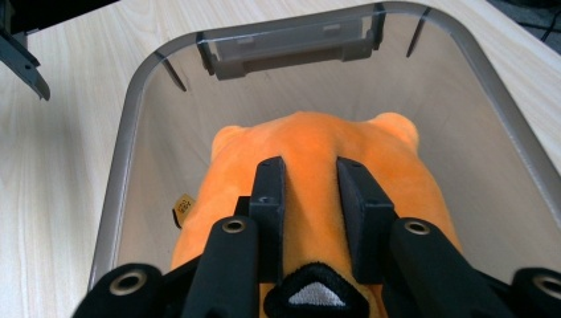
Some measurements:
the spot at pixel (516, 53) camera range ... 11.2 inches
the spot at pixel (344, 211) camera range ... 3.3 inches
the spot at pixel (125, 142) depth from viewpoint ... 4.9 inches
the spot at pixel (54, 220) z distance from camera ... 10.0 inches
straight-line distance the spot at pixel (441, 56) to the spot at pixel (500, 131) ... 2.0 inches
